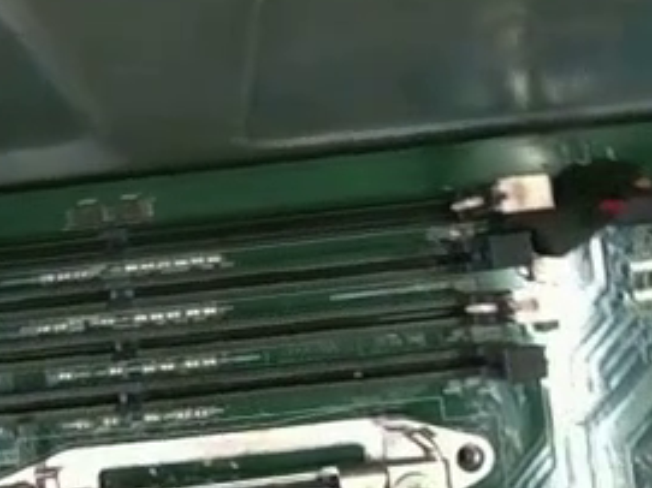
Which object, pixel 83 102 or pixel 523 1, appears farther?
pixel 83 102

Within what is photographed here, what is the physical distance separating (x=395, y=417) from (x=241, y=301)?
0.124 feet

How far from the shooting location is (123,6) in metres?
0.098

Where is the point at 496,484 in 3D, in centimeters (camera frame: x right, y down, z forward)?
(3.3, 4.8, 19.7)

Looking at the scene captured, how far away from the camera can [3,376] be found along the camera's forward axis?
185mm

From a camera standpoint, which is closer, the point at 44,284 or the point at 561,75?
the point at 561,75

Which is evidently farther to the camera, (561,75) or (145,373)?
(145,373)

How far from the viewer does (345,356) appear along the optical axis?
19.3 centimetres

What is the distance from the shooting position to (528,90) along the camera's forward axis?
16.9cm

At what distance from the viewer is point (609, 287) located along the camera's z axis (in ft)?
0.663

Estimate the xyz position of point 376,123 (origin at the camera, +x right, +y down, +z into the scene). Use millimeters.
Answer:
(9, -23, 186)

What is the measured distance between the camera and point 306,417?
192 millimetres

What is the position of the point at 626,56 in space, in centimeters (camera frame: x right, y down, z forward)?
(4.5, -2.9, 15.4)

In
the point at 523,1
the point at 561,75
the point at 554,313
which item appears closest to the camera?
the point at 523,1

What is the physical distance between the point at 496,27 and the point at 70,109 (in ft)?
0.206

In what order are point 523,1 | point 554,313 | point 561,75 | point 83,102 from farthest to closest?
point 554,313 > point 561,75 > point 83,102 > point 523,1

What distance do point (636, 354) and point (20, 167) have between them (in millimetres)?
128

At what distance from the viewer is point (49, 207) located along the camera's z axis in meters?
0.189

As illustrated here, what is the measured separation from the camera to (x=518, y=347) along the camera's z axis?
0.598ft

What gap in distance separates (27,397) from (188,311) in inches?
1.46

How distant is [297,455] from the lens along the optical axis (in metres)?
0.190

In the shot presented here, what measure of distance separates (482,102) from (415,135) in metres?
0.017
